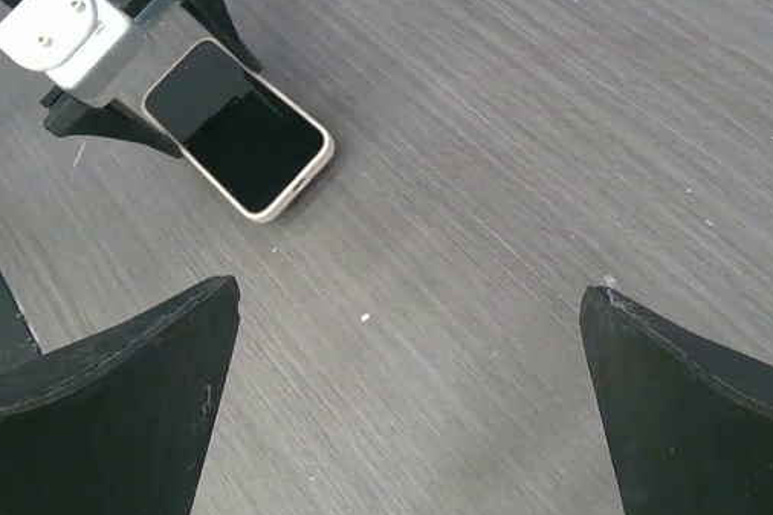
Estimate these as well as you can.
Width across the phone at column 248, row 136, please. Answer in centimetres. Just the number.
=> 7.5
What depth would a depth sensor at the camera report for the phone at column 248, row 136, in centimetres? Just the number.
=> 39.8
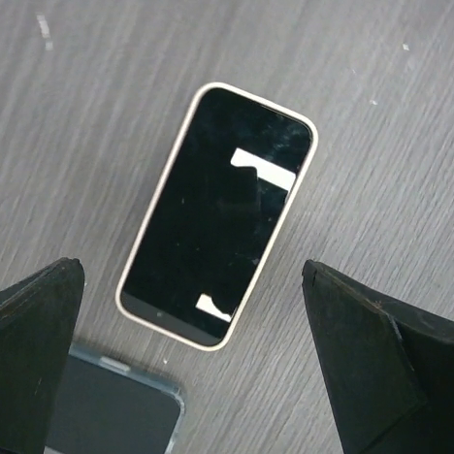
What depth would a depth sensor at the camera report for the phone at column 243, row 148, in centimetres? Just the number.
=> 21.9
